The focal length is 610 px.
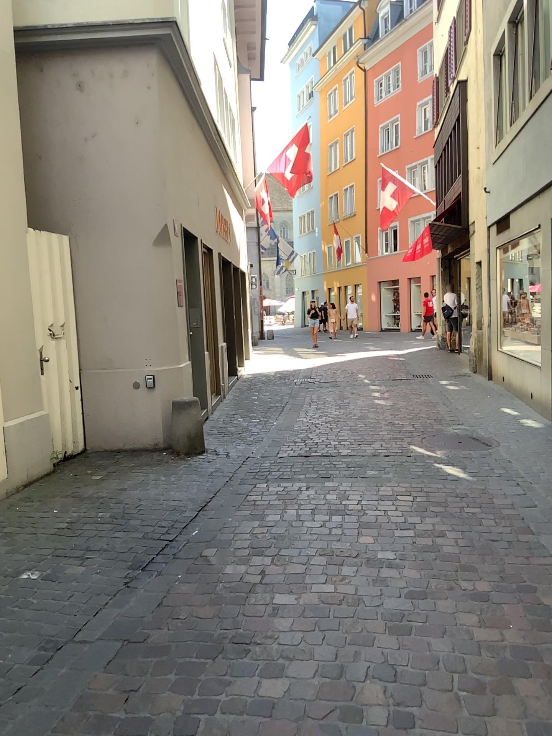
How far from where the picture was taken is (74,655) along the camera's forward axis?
253cm

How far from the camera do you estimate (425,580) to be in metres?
3.05

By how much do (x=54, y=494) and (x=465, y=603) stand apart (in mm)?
3192

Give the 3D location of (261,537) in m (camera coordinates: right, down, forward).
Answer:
(-0.09, 1.04, 3.71)

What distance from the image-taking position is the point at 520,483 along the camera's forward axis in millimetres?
4613

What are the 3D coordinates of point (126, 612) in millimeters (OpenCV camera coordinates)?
(-703, 1151, 2867)

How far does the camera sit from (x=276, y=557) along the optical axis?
339cm

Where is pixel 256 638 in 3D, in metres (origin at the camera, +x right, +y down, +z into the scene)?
(-0.09, 1.14, 2.57)

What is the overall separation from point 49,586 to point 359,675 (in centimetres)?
172

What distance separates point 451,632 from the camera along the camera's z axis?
256 cm

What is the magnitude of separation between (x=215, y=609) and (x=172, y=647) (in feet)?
1.09

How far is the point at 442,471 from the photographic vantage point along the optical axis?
16.3ft

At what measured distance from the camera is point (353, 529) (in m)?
3.79

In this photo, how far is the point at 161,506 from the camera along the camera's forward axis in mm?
4395

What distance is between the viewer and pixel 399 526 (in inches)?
150
